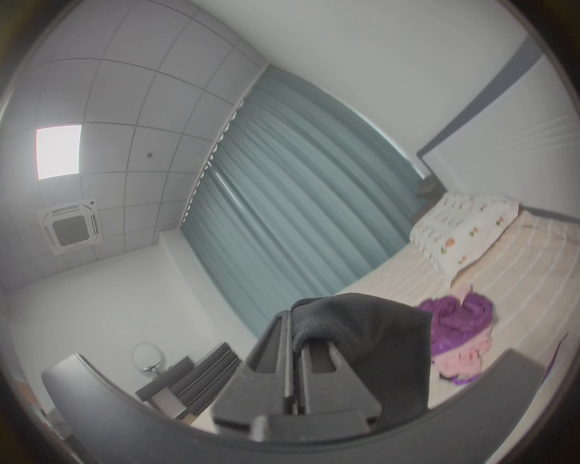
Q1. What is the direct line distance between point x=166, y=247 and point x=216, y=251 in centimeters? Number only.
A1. 110

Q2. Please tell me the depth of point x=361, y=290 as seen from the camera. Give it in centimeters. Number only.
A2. 102

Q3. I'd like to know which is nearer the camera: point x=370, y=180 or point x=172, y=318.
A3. point x=370, y=180

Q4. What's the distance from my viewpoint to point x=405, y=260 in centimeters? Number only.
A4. 85

